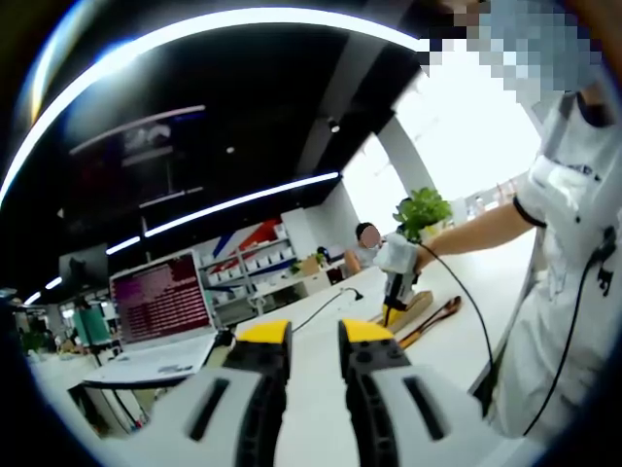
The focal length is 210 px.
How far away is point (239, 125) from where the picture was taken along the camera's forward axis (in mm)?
2349

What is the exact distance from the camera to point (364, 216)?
449.9 centimetres

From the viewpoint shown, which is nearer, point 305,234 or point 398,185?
point 398,185

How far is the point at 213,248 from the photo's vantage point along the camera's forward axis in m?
4.936

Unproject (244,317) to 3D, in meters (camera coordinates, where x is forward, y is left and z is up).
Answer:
(4.538, 1.786, -2.129)

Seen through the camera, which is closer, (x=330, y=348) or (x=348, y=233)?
(x=330, y=348)

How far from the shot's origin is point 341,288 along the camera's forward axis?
3.625 feet

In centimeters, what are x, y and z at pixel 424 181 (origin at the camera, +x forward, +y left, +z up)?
(277.5, -168.4, 79.0)

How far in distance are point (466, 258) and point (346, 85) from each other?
2564mm

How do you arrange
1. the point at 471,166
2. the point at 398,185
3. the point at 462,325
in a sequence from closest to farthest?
1. the point at 462,325
2. the point at 471,166
3. the point at 398,185

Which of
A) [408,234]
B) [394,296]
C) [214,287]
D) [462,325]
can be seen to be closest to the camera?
[462,325]

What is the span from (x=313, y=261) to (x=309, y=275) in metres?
0.251

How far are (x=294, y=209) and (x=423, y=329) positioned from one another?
5434 millimetres

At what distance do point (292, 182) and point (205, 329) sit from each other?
12.589 feet

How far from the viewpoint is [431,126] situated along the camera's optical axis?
230.1cm

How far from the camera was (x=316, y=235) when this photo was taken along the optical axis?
5.445m

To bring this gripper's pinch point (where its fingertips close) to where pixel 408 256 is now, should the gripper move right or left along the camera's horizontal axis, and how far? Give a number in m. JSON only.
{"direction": "right", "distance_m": 0.185}

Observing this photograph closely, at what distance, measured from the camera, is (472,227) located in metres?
0.309

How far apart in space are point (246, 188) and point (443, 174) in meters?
3.684

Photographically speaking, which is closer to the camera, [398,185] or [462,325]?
[462,325]

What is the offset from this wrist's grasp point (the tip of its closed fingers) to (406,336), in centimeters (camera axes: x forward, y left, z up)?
(20.5, -17.9, -15.1)

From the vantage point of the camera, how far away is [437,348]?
0.242 m

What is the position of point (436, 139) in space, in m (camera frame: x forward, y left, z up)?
(2.311, -1.728, 1.323)

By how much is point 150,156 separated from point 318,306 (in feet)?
2.934

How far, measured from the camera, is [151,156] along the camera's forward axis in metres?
0.435

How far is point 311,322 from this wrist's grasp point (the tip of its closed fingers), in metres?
0.627

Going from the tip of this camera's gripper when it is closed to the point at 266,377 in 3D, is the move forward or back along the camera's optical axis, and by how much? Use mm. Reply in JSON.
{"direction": "back", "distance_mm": 64}
